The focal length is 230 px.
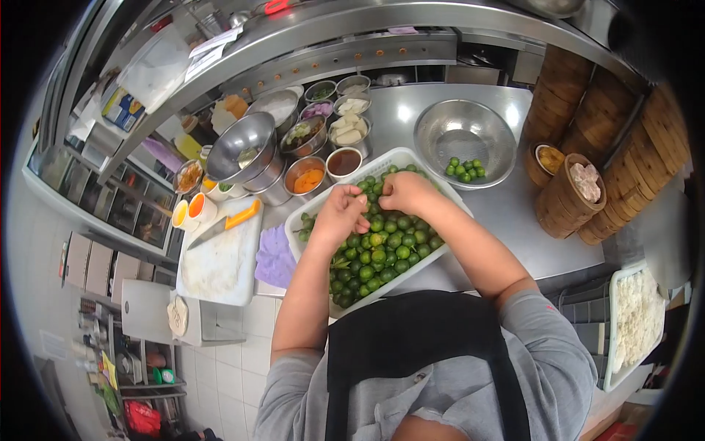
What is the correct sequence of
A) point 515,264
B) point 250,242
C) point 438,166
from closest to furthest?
point 515,264, point 438,166, point 250,242

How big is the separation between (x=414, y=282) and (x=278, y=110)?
65.3 centimetres

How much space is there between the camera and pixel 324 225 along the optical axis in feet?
1.105

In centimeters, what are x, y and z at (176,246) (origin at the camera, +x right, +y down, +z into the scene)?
(-127.8, 12.8, 124.8)

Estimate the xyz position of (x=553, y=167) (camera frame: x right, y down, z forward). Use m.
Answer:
(0.543, -0.167, 0.422)

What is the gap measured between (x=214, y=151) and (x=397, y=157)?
0.487 m

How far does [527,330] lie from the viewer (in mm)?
180

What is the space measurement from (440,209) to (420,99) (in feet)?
5.142

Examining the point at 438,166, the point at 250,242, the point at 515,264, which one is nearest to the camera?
the point at 515,264

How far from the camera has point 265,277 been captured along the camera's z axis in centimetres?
57.3

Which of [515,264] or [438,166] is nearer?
[515,264]

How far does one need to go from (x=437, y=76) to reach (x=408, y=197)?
6.484ft

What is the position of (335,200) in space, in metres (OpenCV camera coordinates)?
(-0.031, -0.046, 0.365)

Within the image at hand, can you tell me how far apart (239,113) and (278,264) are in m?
0.507

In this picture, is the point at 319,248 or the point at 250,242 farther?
the point at 250,242

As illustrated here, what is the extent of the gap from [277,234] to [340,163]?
28.5 centimetres

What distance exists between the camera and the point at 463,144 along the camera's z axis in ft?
1.748

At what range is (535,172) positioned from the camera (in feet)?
1.547

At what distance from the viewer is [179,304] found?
108.7 cm

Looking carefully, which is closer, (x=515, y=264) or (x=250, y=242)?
(x=515, y=264)

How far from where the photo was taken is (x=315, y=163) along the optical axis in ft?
2.000

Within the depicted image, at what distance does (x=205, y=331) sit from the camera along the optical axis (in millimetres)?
1504

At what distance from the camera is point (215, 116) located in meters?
0.581
